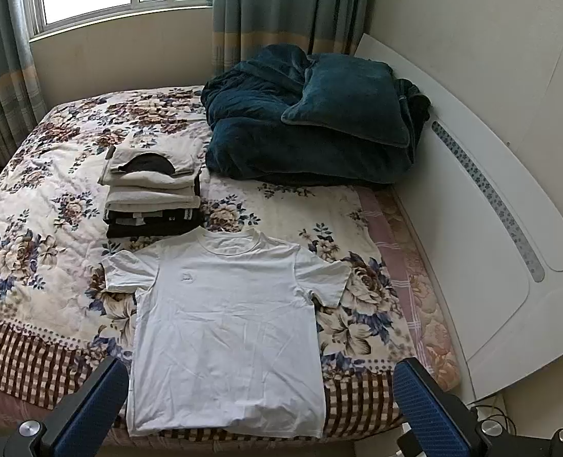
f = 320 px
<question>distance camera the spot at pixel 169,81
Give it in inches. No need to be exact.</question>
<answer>72 inches or so.</answer>
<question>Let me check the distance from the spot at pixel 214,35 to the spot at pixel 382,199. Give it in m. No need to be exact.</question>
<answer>They're about 1.32 meters apart.</answer>
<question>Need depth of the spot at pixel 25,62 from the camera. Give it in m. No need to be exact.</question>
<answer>Estimated at 1.44 meters.</answer>
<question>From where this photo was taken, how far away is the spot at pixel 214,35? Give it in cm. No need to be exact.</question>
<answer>The camera is 158 centimeters from the spot at pixel 214,35.</answer>
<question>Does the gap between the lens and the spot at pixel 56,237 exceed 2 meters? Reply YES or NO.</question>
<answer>NO</answer>
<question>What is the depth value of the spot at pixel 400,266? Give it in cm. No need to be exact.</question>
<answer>Depth: 97 centimeters.</answer>
